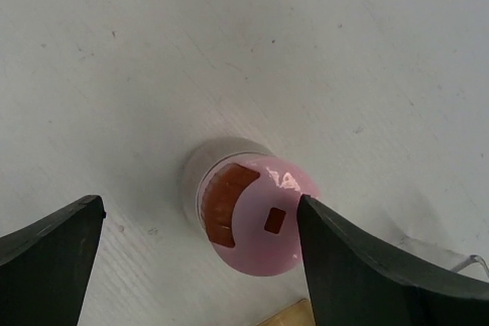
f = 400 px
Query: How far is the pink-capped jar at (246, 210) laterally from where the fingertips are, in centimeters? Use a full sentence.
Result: The horizontal offset in the image from the tool tip to the pink-capped jar at (246, 210) is 1.8 cm to the right.
